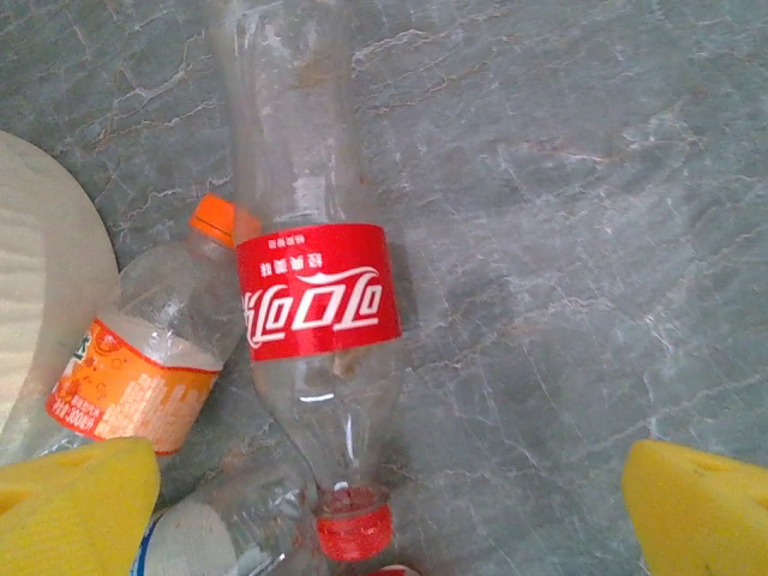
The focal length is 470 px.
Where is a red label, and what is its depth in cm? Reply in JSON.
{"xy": [316, 282], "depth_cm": 16.6}
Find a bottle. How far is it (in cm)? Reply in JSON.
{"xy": [324, 333], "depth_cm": 16.5}
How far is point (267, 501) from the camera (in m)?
0.186
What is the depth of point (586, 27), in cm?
21.0
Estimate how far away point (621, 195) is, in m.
0.205
